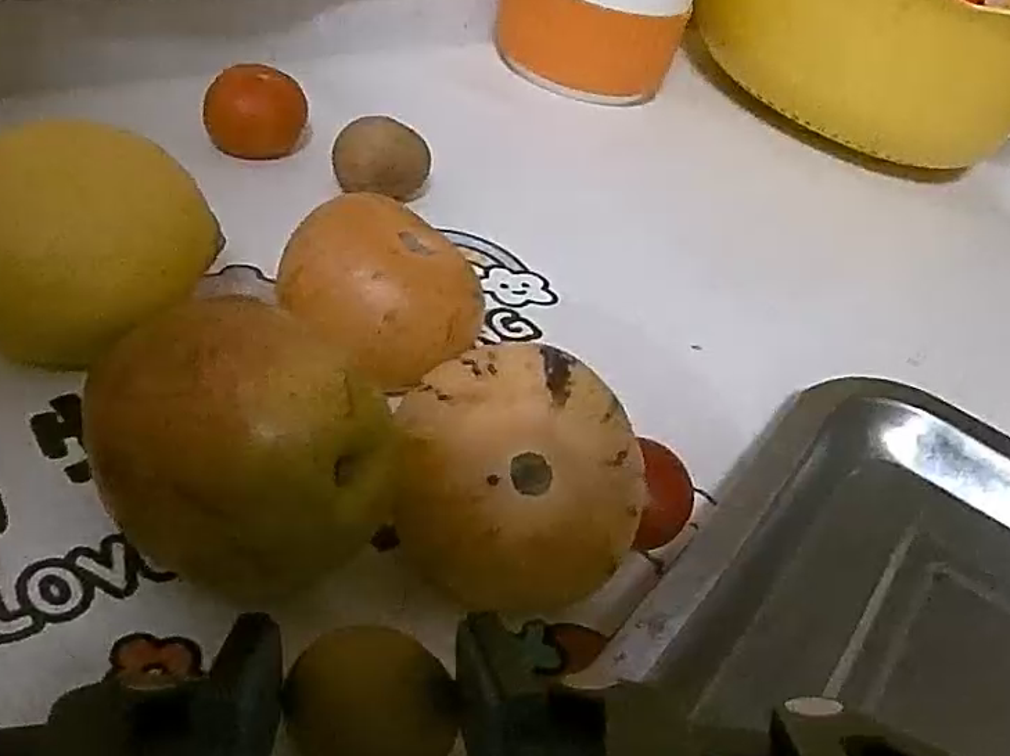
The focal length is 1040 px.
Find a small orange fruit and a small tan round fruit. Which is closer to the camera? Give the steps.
Small orange fruit: at (252, 110), depth ≈ 31.4 cm
Small tan round fruit: at (367, 697), depth ≈ 15.8 cm
Compare the depths: 15.8 < 31.4
Answer: small tan round fruit
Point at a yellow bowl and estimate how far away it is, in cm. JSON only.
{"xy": [876, 60], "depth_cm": 37.3}
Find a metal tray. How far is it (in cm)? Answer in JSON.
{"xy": [891, 560], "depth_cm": 23.1}
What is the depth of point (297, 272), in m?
0.23
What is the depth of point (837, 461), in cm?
25.3
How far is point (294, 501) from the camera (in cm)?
16.3
